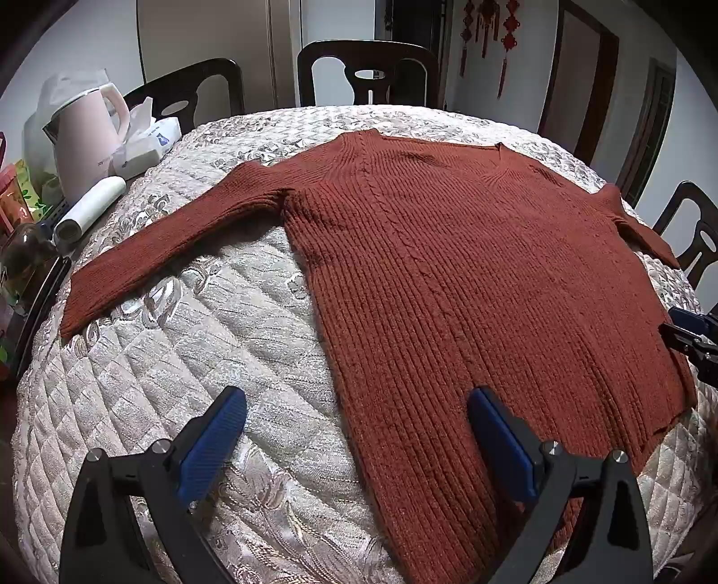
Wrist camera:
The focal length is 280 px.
### Calculate the distance from the quilted table cover at (202, 337) to the rust-red ribbed sweater at (471, 270). Give it in centimeters. Format: JSON
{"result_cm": 15.9}

### I'd like the distance from the camera to the rust-red ribbed sweater at (471, 270). Give it in centimeters. Format: JSON
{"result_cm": 15.4}

### From the camera, how far is the surface at (164, 161)? Give it in centimeters. Format: JSON
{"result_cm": 31.8}

### i need the depth for the surface at (446, 209)
Give it in centimeters. Format: JSON
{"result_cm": 19.6}

### Compute the depth of the quilted table cover at (202, 337) in camera coordinates. Give it in centimeters. Format: JSON
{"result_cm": 13.3}

